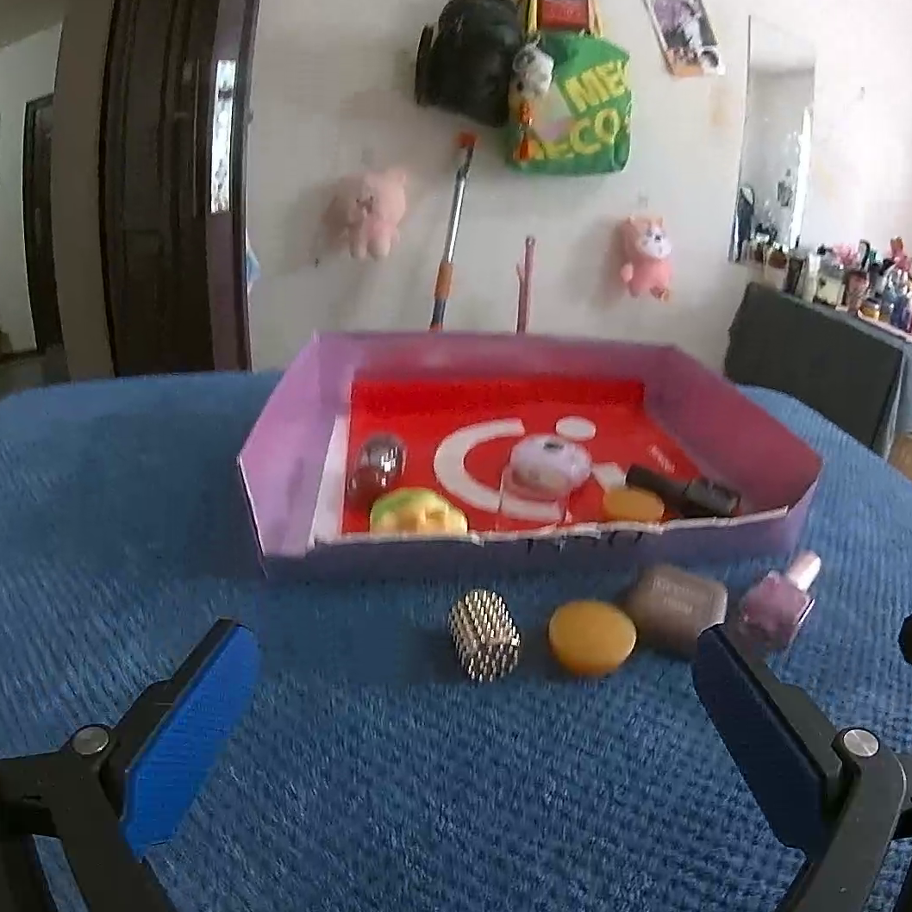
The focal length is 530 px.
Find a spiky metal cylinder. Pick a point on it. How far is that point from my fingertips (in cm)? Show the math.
Where the fingertips would meet: at (470, 614), depth ≈ 13.1 cm
Spiky metal cylinder: at (484, 637), depth ≈ 20.4 cm
Forward = object depth − fingertip depth = 20.4 − 13.1 = 7.3 cm
Right of the fingertips ≈ 0.5 cm
Down from the fingertips ≈ 2.9 cm
Straight-line distance = √(forward² + right² + down²) = √(7.3² + 0.5² + 2.9²) = 7.9 cm
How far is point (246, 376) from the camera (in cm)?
50.6
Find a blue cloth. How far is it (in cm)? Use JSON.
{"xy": [443, 831], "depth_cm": 14.8}
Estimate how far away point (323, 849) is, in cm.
13.7
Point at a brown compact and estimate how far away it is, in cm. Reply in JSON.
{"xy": [676, 607], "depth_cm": 22.6}
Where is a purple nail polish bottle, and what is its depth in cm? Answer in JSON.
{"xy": [779, 609], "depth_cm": 22.4}
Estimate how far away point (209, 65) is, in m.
0.523
